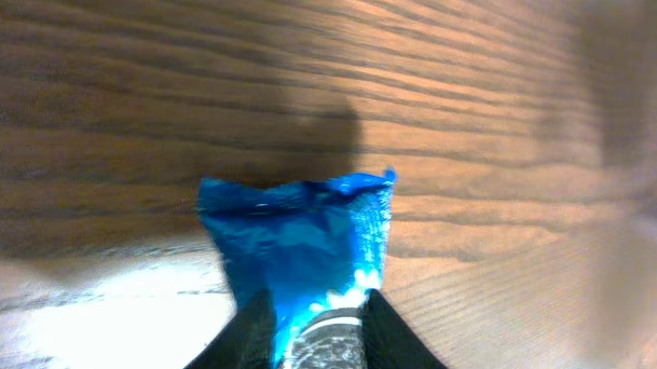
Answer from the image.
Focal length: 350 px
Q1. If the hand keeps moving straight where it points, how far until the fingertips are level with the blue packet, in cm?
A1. Roughly 1.3 cm

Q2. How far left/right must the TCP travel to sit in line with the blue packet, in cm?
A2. Left by 0.4 cm

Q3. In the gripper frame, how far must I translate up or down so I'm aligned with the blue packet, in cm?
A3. Up by 1.5 cm

